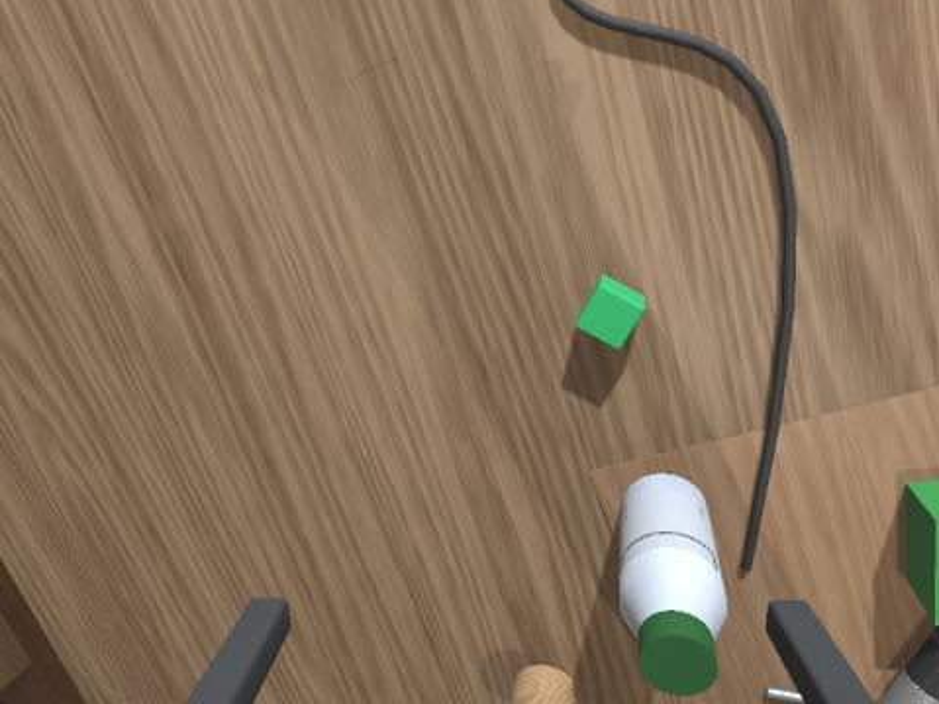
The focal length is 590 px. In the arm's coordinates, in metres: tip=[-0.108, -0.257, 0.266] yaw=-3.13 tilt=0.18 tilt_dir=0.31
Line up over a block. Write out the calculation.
Block: at (610, 312)
Where the gripper would land: (589, 320)
Gap right in the image ≈ 0.010 m
Gap up in the image ≈ 0.004 m
Image right, in the arm's axes = (cos(yaw), sin(yaw)) = (cos(-3.13), sin(-3.13)) = (-1.000, -0.012)
Image up, in the arm's axes = (-sin(yaw), cos(yaw)) = (0.012, -1.000)
Move = gap right * image right + gap up * image up = 0.010 * (-1.000, -0.012) + 0.004 * (0.012, -1.000) = (-0.010, -0.004) m
New position = tip + move = (-0.108, -0.257) + (-0.010, -0.004) = (-0.118, -0.261) m
Length of the move = sqrt((-0.010)^2 + (-0.004)^2) = 0.011 m
Lined up already (within 0.02 m)? 0.011 < 0.02, so yes
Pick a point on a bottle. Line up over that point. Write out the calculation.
Bottle: at (671, 583)
Where the gripper would land: (589, 320)
Gap right in the image ≈ 0.040 m
Gap up in the image ≈ -0.096 m
Image right, in the arm's axes = (cos(yaw), sin(yaw)) = (cos(-3.13), sin(-3.13)) = (-1.000, -0.012)
Image up, in the arm's axes = (-sin(yaw), cos(yaw)) = (0.012, -1.000)
Move = gap right * image right + gap up * image up = 0.040 * (-1.000, -0.012) + (-0.096) * (0.012, -1.000) = (-0.041, 0.096) m
New position = tip + move = (-0.108, -0.257) + (-0.041, 0.096) = (-0.149, -0.161) m
Length of the move = sqrt((-0.041)^2 + 0.096^2) = 0.104 m
Lined up already (within 0.02 m)? 0.104 >= 0.02, so no
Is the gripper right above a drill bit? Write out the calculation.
Drill bit: at (785, 695)
Where the gripper would land: (589, 320)
Gap right in the image ≈ 0.116 m
Gap up in the image ≈ -0.227 m
Image right, in the arm's axes = (cos(yaw), sin(yaw)) = (cos(-3.13), sin(-3.13)) = (-1.000, -0.012)
Image up, in the arm's axes = (-sin(yaw), cos(yaw)) = (0.012, -1.000)
Move = gap right * image right + gap up * image up = 0.116 * (-1.000, -0.012) + (-0.227) * (0.012, -1.000) = (-0.119, 0.226) m
New position = tip + move = (-0.108, -0.257) + (-0.119, 0.226) = (-0.227, -0.031) m
Length of the move = sqrt((-0.119)^2 + 0.226^2) = 0.255 m
Lined up (within 0.02 m)? 0.255 >= 0.02, so no
